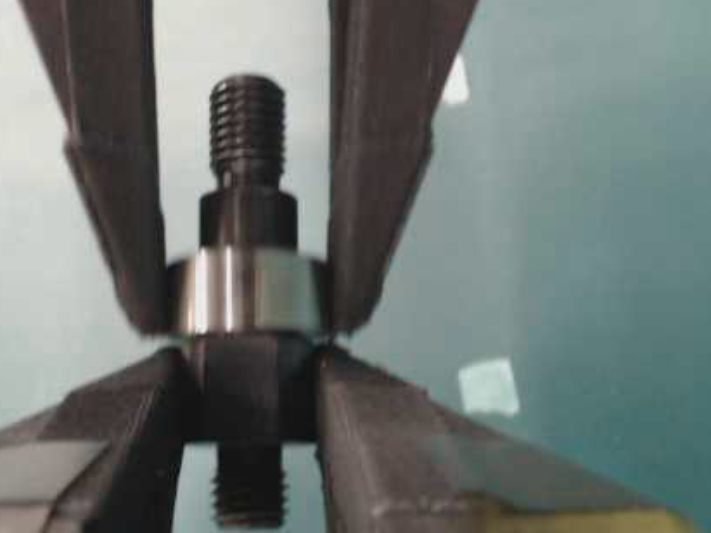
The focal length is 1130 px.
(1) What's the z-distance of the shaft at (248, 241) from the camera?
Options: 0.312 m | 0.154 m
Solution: 0.154 m
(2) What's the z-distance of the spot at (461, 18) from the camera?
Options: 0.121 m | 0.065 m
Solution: 0.121 m
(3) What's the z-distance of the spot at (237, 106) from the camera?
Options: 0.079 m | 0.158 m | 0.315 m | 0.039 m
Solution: 0.158 m
